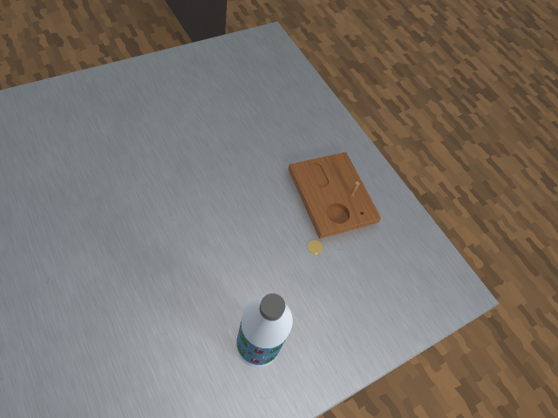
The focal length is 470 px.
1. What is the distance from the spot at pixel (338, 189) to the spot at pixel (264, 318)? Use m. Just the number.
0.362
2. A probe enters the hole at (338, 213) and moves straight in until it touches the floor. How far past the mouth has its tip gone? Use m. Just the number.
0.013
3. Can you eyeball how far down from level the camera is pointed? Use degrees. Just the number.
58
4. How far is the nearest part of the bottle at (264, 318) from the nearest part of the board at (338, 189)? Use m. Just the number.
0.182
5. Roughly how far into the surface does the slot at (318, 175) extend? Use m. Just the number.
0.004
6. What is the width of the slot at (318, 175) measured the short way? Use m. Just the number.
0.027
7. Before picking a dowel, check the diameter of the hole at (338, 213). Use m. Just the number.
0.042
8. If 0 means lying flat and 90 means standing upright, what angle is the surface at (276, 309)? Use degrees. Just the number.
1
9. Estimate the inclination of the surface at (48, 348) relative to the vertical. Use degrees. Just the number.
90
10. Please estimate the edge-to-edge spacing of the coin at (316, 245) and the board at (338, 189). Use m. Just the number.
0.006
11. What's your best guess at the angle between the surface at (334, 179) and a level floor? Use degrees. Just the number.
0
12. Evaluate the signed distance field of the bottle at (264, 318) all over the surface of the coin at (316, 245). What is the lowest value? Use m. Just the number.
0.150
